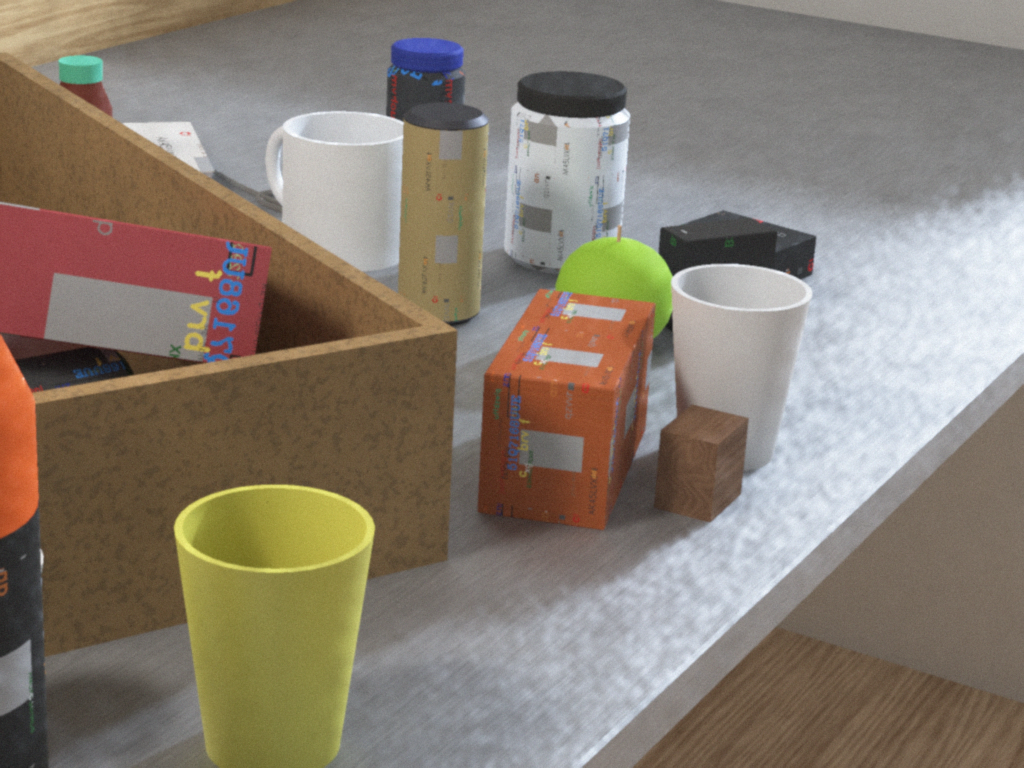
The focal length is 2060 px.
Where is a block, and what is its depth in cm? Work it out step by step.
Pixel: (701, 463)
Edge pixels: (694, 518), (706, 408)
Span in the image = √((706 - 694)² + (518 - 408)²) = 111 px
Actual span ≈ 6.0 cm
Distance = focal length × actual span / span in the image = 2060 × 6.0 / 111 = 111.4 cm
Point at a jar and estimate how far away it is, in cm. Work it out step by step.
Pixel: (564, 166)
Edge pixels: (508, 169), (624, 175)
Span in the image = √((624 - 508)² + (175 - 169)²) = 116 px
Actual span ≈ 7.9 cm
Distance = focal length × actual span / span in the image = 2060 × 7.9 / 116 = 140.3 cm
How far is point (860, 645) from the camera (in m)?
2.494
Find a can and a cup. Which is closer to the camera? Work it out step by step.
Can: pixel (443, 209), depth ≈ 127.7 cm
Cup: pixel (273, 619), depth ≈ 78.3 cm
Compare the depths: 78.3 < 127.7
Closer: cup
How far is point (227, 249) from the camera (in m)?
0.970
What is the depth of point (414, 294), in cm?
130.3
